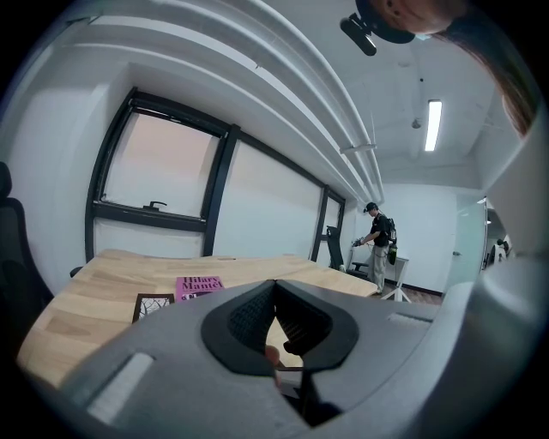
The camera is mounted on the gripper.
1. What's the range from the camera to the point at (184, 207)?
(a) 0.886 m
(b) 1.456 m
(a)
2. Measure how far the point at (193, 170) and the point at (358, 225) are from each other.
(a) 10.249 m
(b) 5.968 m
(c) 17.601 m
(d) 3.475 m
(d)
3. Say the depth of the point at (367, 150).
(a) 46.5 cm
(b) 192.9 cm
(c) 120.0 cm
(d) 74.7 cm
(c)
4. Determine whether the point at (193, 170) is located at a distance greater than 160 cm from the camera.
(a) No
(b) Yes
(a)
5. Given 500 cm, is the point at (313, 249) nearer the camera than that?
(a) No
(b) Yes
(b)
